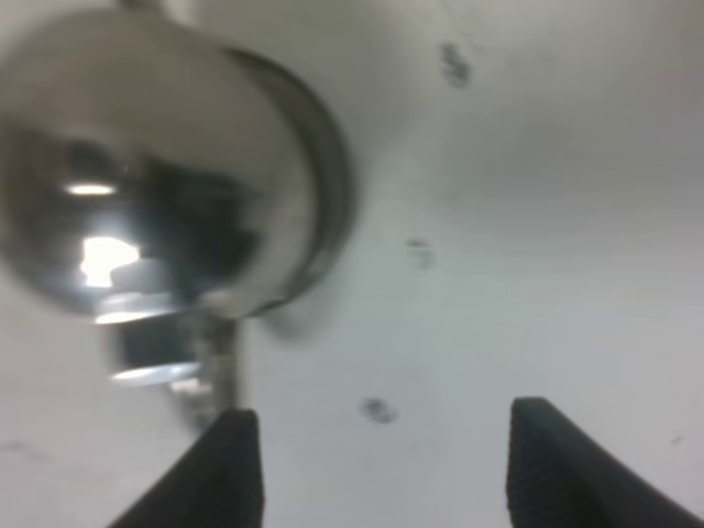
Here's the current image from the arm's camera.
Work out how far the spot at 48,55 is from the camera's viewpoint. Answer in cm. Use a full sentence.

From where the picture was taken, the spot at 48,55 is about 14.5 cm away.

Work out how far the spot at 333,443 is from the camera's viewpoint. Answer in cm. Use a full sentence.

From where the picture was taken, the spot at 333,443 is about 25.0 cm away.

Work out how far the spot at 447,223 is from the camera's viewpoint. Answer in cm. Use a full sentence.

From where the picture was taken, the spot at 447,223 is about 24.1 cm away.

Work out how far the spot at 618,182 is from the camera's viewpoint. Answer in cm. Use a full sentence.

From where the picture was taken, the spot at 618,182 is about 23.7 cm away.

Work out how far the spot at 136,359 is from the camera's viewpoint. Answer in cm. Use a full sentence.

From where the picture was taken, the spot at 136,359 is about 16.1 cm away.

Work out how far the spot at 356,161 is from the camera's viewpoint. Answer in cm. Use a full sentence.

From where the picture was taken, the spot at 356,161 is about 24.0 cm away.

